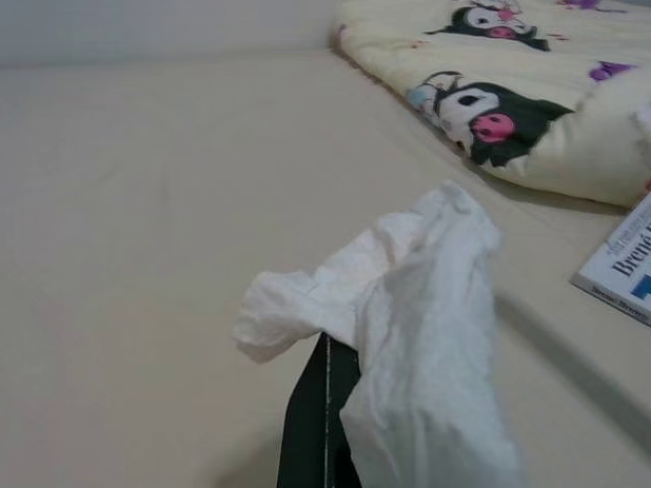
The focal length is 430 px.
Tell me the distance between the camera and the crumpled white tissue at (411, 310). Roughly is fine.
about 8 cm
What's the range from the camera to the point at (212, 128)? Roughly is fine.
about 56 cm
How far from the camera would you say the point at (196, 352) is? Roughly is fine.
about 28 cm
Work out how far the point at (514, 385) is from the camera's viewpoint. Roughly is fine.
about 27 cm
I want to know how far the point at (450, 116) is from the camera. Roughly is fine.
about 52 cm
